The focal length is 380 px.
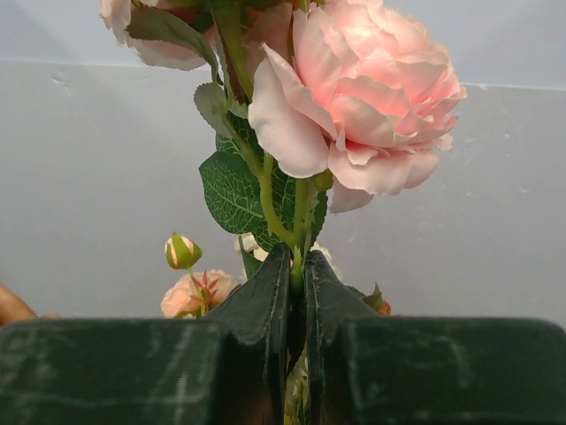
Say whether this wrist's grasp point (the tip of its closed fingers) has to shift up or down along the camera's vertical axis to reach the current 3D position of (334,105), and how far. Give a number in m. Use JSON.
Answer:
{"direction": "up", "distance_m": 0.043}

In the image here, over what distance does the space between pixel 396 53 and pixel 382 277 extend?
43.8 cm

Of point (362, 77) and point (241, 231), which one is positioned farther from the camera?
point (241, 231)

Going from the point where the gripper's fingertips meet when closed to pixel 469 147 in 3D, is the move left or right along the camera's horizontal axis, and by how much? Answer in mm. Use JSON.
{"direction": "right", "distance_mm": 201}

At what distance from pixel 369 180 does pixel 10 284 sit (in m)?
0.82

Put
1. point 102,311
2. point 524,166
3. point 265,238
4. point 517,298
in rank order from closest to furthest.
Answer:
point 265,238, point 524,166, point 517,298, point 102,311

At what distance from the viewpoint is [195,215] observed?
0.55 metres

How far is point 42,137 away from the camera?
1.901 feet

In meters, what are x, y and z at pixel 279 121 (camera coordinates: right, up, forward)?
(-0.001, 0.022, 0.091)

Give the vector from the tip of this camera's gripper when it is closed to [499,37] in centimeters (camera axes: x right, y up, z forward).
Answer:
(21.2, 19.3, 22.0)

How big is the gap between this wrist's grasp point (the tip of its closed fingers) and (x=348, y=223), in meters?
0.35

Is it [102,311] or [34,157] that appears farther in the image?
[102,311]

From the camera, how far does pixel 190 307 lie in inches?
13.26

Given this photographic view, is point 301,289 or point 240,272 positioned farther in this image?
point 240,272

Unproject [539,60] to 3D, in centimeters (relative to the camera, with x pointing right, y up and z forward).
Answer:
(25.8, 15.2, 36.5)

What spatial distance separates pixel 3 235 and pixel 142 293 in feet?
0.89

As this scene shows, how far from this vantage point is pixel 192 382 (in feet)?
0.10

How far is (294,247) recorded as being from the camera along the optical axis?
12.5 centimetres

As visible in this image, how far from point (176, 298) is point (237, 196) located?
0.765ft

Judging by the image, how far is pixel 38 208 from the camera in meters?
0.63

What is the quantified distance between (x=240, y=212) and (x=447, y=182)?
1.178 ft

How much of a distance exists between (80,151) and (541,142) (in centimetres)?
59.7

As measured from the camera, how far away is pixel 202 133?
19.84 inches

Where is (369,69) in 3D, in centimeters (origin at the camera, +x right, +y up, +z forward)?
(2.1, 3.5, 9.2)

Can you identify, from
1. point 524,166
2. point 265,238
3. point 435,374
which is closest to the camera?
point 435,374

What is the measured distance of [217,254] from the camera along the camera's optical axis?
566 mm

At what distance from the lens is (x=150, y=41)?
0.11 metres
